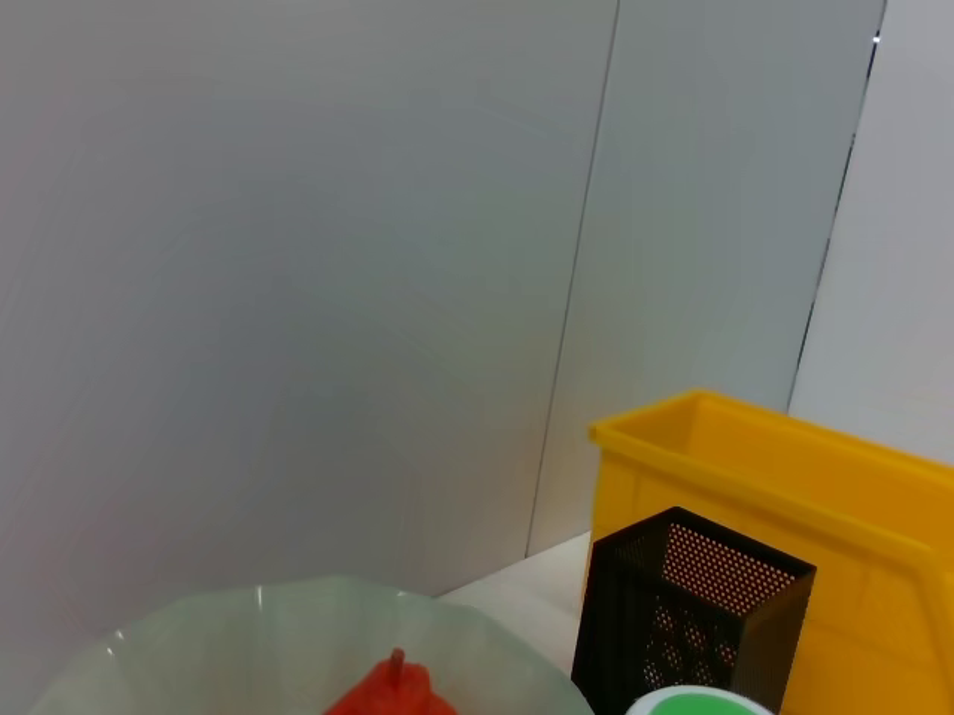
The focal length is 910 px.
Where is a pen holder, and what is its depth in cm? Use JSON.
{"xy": [693, 611], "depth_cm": 35.9}
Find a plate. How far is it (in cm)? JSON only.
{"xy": [222, 641], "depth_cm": 39.7}
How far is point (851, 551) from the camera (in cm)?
43.2
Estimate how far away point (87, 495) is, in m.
0.35
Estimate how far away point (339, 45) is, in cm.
37.9
